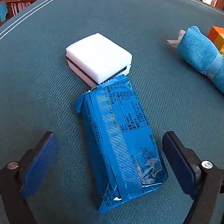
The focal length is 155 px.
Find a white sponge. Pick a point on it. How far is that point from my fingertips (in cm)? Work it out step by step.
Where the fingertips would meet: pixel (110, 131), depth ≈ 13.1 cm
White sponge: pixel (99, 59), depth ≈ 13.7 cm
Forward = object depth - fingertip depth = 13.7 - 13.1 = 0.6 cm
Right of the fingertips ≈ -1.1 cm
Down from the fingertips ≈ -6.4 cm
Straight-line distance = sqrt(forward^2 + right^2 + down^2) = sqrt(0.6^2 + (-1.1)^2 + (-6.4)^2) = 6.5 cm
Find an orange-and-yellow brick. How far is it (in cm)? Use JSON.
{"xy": [221, 38], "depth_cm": 18.3}
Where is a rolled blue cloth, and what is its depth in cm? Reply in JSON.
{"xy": [209, 63], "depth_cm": 15.1}
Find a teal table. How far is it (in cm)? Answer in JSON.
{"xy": [9, 90], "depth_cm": 14.5}
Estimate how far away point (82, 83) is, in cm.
15.5
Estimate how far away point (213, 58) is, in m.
0.148
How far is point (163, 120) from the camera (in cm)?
13.4
